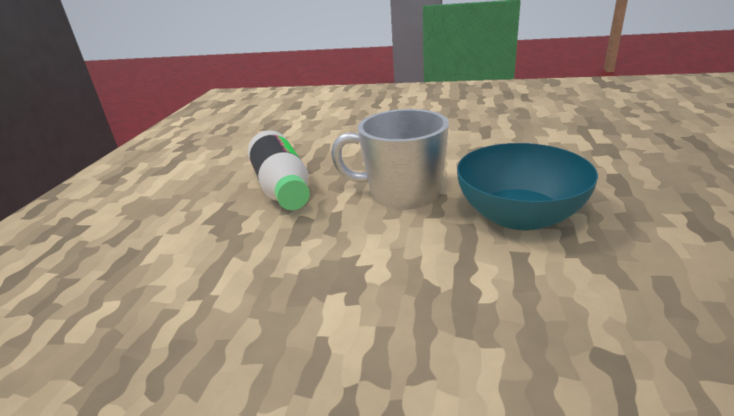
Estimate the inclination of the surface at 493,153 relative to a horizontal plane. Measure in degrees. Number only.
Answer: 79
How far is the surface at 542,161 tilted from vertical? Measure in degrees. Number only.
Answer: 22
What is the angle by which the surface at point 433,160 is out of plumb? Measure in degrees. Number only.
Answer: 6
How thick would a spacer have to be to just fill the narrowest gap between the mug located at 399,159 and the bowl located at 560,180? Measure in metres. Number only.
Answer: 0.015
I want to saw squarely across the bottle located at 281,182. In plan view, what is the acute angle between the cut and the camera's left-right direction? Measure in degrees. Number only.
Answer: 19
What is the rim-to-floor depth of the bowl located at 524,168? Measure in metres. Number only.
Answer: 0.038
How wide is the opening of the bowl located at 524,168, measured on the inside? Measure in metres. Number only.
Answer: 0.110
